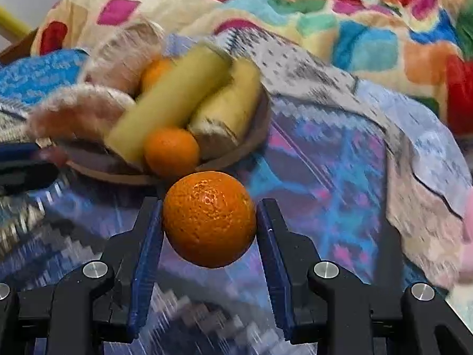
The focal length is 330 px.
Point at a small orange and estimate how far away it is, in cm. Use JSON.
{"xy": [208, 212], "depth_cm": 10.8}
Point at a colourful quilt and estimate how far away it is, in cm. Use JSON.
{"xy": [458, 44], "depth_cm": 47.1}
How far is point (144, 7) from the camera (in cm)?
63.9
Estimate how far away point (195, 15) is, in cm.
60.3
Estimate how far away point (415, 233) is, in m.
0.327
